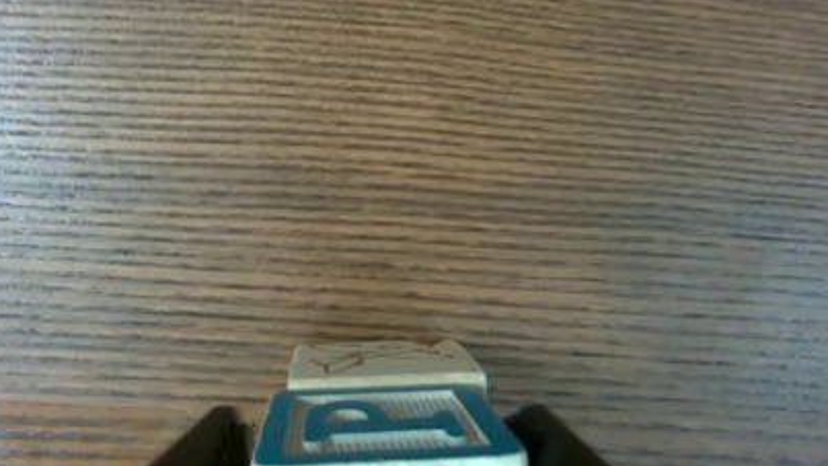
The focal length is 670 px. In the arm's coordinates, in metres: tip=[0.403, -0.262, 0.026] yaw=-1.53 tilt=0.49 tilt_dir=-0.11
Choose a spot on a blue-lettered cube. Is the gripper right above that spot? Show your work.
Blue-lettered cube: pixel (387, 462)
Going straight down, the gripper lands at: (379, 442)
Gap right in the image ≈ -0.001 m
Gap up in the image ≈ 0.006 m, ignoring height (the point only appears below the landing spot because of the viewpoint)
Image right, in the arm's axes = (cos(yaw), sin(yaw)) = (cos(-1.53), sin(-1.53)) = (0.041, -0.999)
Image up, in the arm's axes = (-sin(yaw), cos(yaw)) = (0.999, 0.041)
Move = gap right × image right + gap up × image up = -0.001 × (0.041, -0.999) + 0.006 × (0.999, 0.041) = (0.006, 0.001) m
Goal = tip + move = (0.403, -0.262) + (0.006, 0.001) = (0.409, -0.261) m
Distance to move = √(0.006² + 0.001²) = 0.006 m
Lined up (within 0.02 m)? 0.006 < 0.02, so yes
